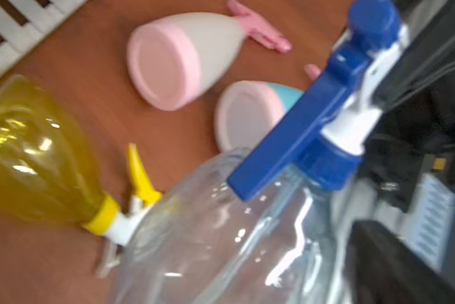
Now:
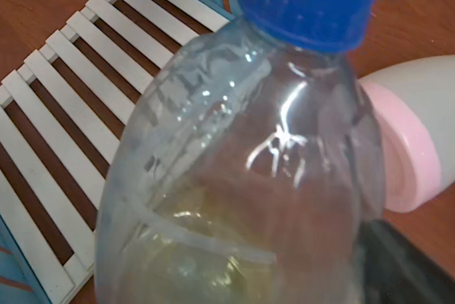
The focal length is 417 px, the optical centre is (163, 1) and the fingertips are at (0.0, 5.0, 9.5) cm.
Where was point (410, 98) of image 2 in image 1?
[191, 36]
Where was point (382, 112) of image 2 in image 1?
[175, 43]
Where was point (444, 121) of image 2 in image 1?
[206, 55]
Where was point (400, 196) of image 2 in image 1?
[172, 98]
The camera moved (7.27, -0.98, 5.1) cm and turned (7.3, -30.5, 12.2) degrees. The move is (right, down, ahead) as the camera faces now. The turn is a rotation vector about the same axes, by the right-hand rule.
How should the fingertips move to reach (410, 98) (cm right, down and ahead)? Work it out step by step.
Same point in image 1: (191, 36)
Lens distortion: small
Corrected for the turn = (191, 36) rotated by (-7.3, 30.5, -12.2) degrees = (466, 69)
Disparity in x = 466 − 410 = 56 px
Pixels from centre = 466 − 163 = 303 px
Depth = (focal length × move right − pixels from centre × move ahead) / disparity = (417 × 7.27 − 303 × 5.1) / 56 = (3031.59 − 1545.3) / 56 = 1486.29 / 56 = 26.5 cm
Right of the camera ≈ 15.8 cm
Down from the camera ≈ 5.7 cm
Offset = (right, down, depth) − fingertips = (15.8, 5.7, 26.5) − (0.0, 5.0, 9.5) = (15.8, 0.7, 17.0) cm
Between the fingers? no
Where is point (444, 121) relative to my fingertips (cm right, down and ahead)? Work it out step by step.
Same point in image 1: (206, 55)
Lens distortion: small
Corrected for the turn = (206, 55) rotated by (-7.3, 30.5, -12.2) degrees = (496, 90)
Disparity in x = 496 − 444 = 52 px
Pixels from centre = 496 − 163 = 333 px
Depth = (focal length × move right − pixels from centre × move ahead) / disparity = (417 × 7.27 − 333 × 5.1) / 52 = (3031.59 − 1698.3) / 52 = 1333.29 / 52 = 25.6 cm
Right of the camera ≈ 17.3 cm
Down from the camera ≈ 6.9 cm
Offset = (right, down, depth) − fingertips = (17.3, 6.9, 25.6) − (0.0, 5.0, 9.5) = (17.3, 1.9, 16.1) cm
Between the fingers? no
